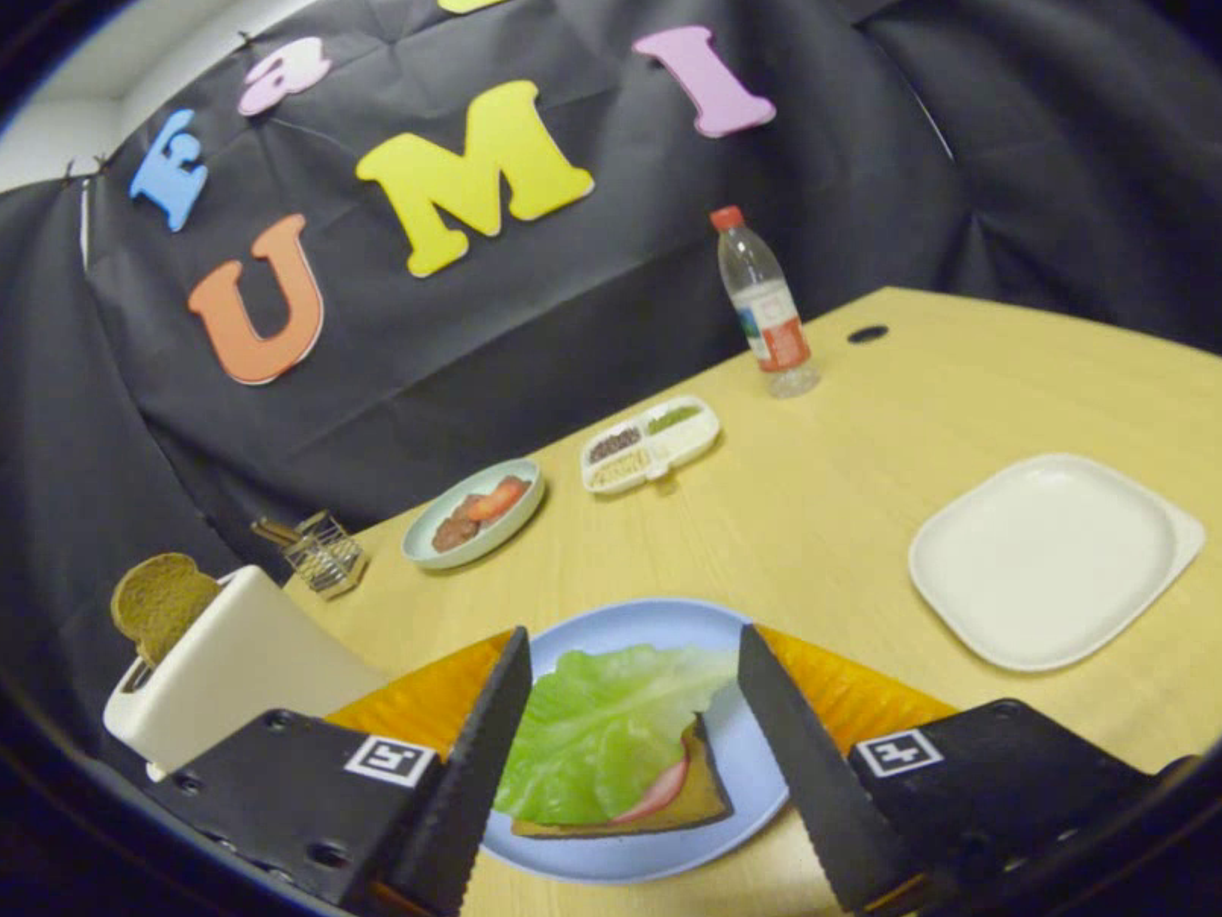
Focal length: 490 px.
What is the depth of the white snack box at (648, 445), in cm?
57.0
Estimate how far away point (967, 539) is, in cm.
23.1
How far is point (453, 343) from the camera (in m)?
0.79
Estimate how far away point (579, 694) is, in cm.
21.5
